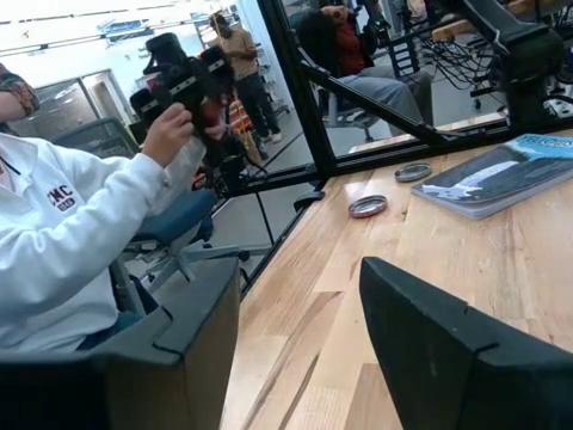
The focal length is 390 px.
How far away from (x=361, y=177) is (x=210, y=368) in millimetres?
705

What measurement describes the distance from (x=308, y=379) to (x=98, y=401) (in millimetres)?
338

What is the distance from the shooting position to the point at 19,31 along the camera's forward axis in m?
3.915

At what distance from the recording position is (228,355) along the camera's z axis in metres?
0.088

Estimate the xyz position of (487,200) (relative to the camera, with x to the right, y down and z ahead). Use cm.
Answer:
(25.1, -1.9, 49.5)

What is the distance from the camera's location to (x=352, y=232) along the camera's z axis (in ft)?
1.860

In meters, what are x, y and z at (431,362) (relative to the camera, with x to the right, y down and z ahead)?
(0.027, 0.027, 0.073)

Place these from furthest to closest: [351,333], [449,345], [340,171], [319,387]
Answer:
1. [340,171]
2. [351,333]
3. [319,387]
4. [449,345]

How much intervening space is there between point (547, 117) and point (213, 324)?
72.2 cm

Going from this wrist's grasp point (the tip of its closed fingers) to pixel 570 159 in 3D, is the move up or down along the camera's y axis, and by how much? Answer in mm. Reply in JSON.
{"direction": "up", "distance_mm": 90}

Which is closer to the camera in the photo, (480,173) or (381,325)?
(381,325)

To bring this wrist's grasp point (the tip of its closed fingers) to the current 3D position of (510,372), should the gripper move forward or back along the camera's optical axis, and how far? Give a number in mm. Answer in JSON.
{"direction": "back", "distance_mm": 55}

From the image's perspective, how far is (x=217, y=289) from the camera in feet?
0.269

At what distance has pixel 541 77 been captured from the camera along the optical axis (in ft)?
1.986

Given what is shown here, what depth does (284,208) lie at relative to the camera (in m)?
0.824

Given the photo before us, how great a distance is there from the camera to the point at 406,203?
586mm

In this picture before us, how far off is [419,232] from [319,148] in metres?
0.345

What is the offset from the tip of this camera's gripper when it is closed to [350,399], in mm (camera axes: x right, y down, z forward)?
(46, 128, 199)

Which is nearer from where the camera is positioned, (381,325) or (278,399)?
(381,325)

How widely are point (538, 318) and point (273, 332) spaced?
0.799 ft

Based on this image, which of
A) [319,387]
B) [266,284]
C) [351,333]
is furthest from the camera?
[266,284]

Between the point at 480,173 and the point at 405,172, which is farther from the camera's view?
the point at 405,172

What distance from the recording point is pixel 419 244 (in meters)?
0.478

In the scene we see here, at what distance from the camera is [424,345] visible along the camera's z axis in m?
0.075

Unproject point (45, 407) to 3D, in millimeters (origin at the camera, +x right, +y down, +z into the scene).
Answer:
(-22, 17, 33)

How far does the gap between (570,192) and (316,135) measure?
1.431 ft

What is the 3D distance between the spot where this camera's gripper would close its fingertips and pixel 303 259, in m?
0.437
